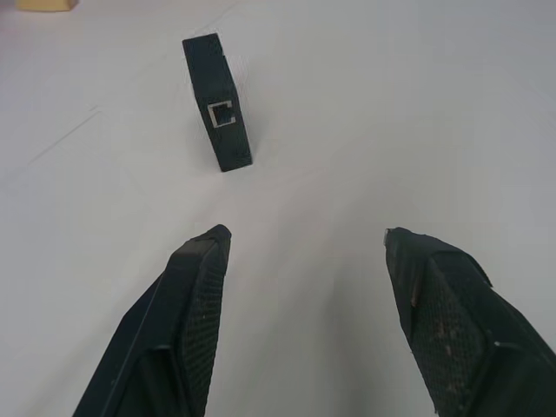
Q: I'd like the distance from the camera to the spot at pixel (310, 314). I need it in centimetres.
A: 14.0 centimeters
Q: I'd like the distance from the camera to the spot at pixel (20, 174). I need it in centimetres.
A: 22.5 centimeters
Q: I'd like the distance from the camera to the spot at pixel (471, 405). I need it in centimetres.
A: 6.2 centimeters
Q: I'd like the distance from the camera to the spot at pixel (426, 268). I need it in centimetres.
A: 7.5 centimeters
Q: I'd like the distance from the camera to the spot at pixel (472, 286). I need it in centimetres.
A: 6.5 centimeters
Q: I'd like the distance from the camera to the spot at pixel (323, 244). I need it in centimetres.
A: 16.2 centimeters
